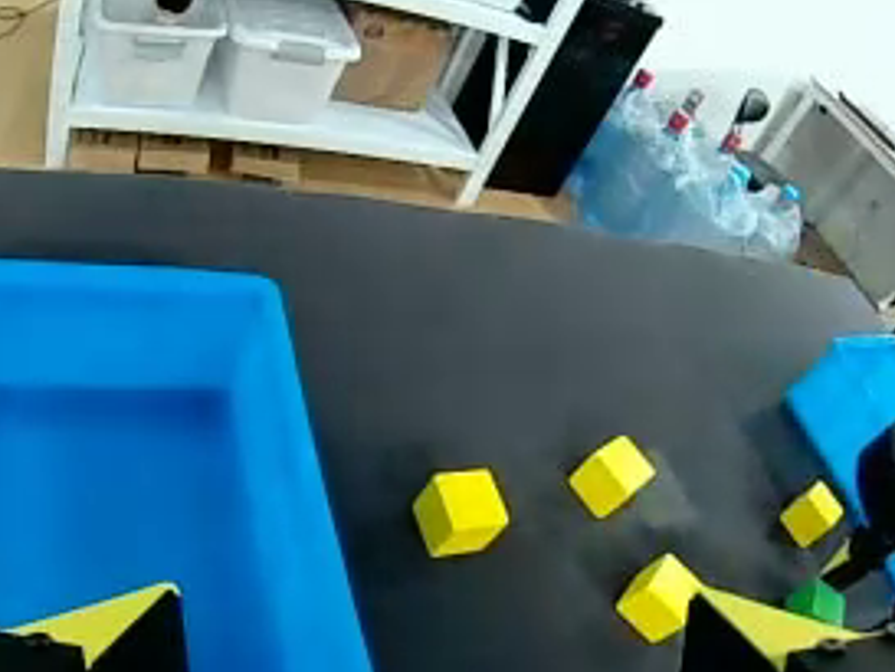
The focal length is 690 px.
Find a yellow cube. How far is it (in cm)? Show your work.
Location: (460, 513)
Opposite edges: (418, 518), (502, 506)
Apparent size = sqrt((502 - 418)^2 + (518 - 506)^2) = 85 px
Actual size: about 4.0 cm
Distance = focal length * actual size / apparent size = 690 * 4.0 / 85 = 32.5 cm
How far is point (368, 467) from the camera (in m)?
0.34
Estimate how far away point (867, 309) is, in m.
0.82
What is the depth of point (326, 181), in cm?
175.5
